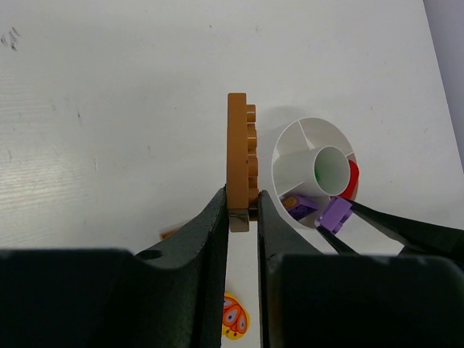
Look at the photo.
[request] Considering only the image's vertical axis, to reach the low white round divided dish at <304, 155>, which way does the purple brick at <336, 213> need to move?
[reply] up
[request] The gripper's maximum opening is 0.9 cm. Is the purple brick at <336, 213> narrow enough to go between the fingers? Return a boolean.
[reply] False
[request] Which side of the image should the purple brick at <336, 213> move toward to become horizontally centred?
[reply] left
